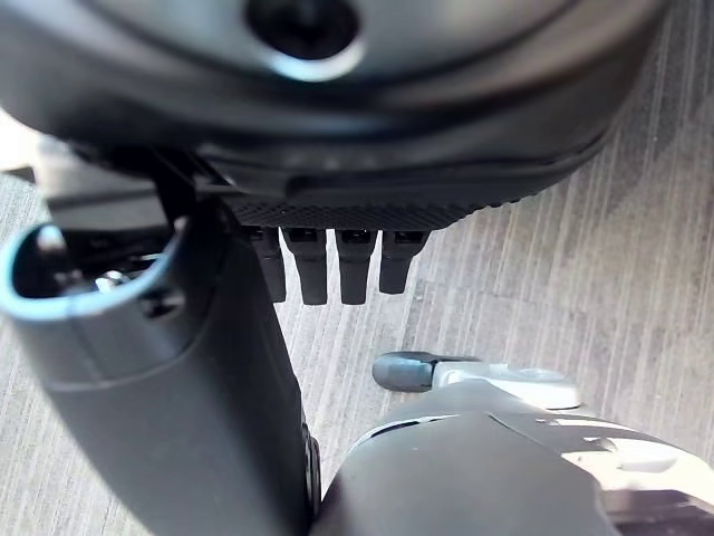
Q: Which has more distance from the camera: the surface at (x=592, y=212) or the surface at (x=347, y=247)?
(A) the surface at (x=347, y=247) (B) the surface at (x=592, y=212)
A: (B) the surface at (x=592, y=212)
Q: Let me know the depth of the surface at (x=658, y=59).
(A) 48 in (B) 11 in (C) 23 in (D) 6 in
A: (C) 23 in
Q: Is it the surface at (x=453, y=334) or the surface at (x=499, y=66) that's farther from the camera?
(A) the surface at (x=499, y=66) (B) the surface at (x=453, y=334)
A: (B) the surface at (x=453, y=334)
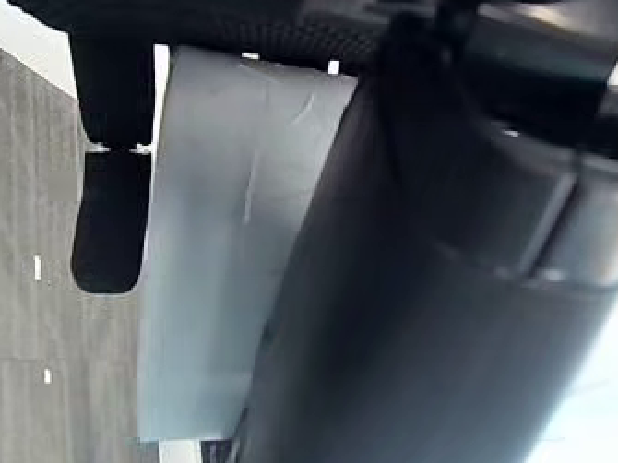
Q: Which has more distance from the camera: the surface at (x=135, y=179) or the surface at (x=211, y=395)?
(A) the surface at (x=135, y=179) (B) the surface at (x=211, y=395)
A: (A) the surface at (x=135, y=179)
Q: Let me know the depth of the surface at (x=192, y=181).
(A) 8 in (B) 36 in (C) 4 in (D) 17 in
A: (C) 4 in
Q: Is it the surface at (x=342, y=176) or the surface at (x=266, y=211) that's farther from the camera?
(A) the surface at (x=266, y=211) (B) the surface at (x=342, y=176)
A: (A) the surface at (x=266, y=211)
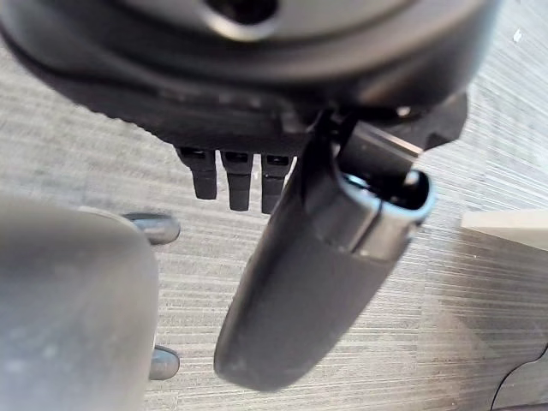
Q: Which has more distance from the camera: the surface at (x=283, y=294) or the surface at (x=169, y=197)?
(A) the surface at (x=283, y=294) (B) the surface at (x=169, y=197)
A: (B) the surface at (x=169, y=197)
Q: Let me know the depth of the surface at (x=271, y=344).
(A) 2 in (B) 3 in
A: (B) 3 in
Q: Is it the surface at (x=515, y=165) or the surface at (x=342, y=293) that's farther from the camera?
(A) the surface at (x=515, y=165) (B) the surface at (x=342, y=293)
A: (A) the surface at (x=515, y=165)
